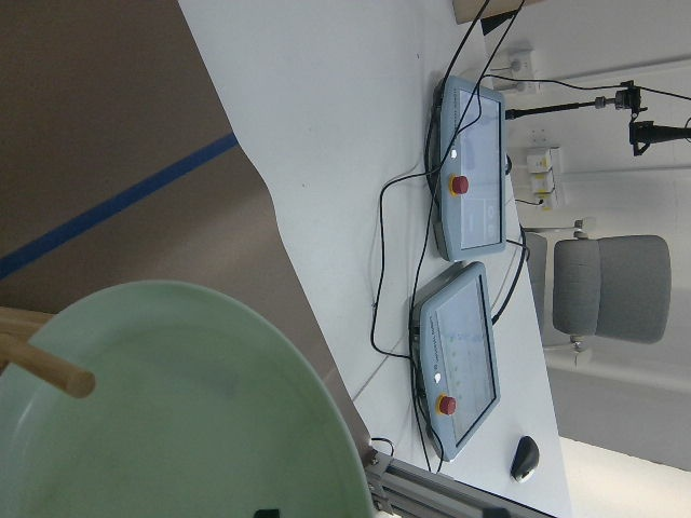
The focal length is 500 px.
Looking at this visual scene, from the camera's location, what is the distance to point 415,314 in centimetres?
77.4

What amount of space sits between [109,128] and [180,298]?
185mm

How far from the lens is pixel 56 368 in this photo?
160 mm

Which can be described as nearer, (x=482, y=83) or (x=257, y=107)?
(x=257, y=107)

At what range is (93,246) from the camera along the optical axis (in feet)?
1.042

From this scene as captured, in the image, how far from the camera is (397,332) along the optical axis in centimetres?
74.9

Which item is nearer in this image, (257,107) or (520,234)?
(257,107)

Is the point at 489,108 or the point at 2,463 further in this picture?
the point at 489,108

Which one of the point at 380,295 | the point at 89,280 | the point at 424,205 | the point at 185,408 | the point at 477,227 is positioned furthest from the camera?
the point at 477,227

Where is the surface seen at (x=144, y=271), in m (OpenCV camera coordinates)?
(-0.138, 0.007, 0.344)

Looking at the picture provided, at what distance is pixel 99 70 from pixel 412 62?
527 mm

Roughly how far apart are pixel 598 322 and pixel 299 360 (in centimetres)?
215.0

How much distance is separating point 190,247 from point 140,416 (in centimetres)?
18.7

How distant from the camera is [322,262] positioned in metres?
0.621

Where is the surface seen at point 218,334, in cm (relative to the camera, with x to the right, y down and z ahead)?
(-4.9, 2.8, 19.2)

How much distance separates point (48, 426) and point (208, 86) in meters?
0.259

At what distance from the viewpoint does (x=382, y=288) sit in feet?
2.353

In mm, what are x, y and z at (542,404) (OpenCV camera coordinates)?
(492, 357, 1250)

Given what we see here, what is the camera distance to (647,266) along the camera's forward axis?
1922 millimetres

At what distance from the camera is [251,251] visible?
0.412 metres

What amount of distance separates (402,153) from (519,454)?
30.83 inches

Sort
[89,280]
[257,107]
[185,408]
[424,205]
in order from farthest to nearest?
[424,205], [257,107], [89,280], [185,408]

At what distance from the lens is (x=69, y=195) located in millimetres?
305
